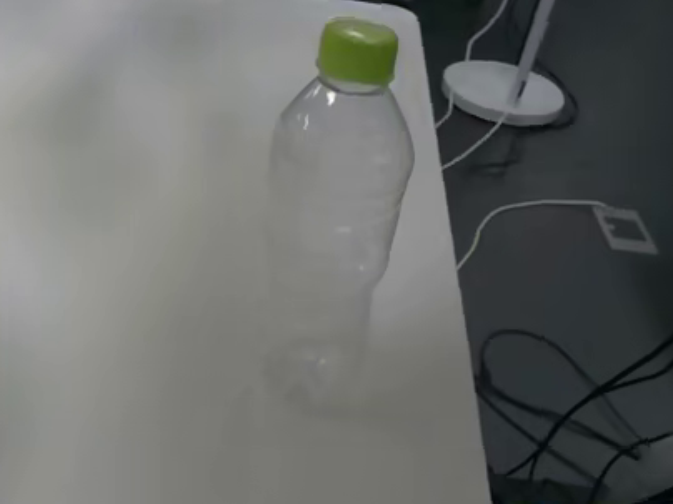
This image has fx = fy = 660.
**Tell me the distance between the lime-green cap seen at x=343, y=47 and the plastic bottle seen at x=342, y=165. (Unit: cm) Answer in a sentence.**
The plastic bottle seen at x=342, y=165 lies at a distance from the lime-green cap seen at x=343, y=47 of about 4.5 cm.

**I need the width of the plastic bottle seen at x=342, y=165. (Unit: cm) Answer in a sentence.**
The width across the plastic bottle seen at x=342, y=165 works out to 6.0 cm.

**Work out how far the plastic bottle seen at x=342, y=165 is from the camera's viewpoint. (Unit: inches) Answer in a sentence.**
The camera sees the plastic bottle seen at x=342, y=165 at a depth of 10.7 in.

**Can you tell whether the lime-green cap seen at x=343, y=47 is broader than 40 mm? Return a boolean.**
false

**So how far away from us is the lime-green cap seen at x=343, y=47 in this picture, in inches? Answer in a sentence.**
Seen from the camera, the lime-green cap seen at x=343, y=47 lies at a depth of 9.7 in.

